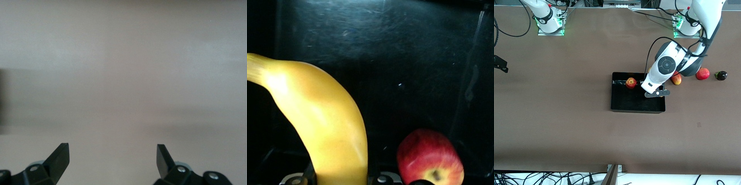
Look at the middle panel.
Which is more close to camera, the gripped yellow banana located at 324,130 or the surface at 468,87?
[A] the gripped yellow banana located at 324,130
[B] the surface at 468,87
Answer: [A] the gripped yellow banana located at 324,130
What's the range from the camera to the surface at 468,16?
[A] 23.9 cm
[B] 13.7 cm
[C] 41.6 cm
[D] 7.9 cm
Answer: [A] 23.9 cm
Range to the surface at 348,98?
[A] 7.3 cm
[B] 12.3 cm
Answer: [B] 12.3 cm
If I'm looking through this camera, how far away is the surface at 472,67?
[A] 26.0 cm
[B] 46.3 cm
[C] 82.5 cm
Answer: [A] 26.0 cm
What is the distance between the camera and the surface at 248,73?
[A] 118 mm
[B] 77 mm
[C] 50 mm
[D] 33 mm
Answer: [A] 118 mm
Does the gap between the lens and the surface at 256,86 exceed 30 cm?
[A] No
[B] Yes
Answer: [A] No
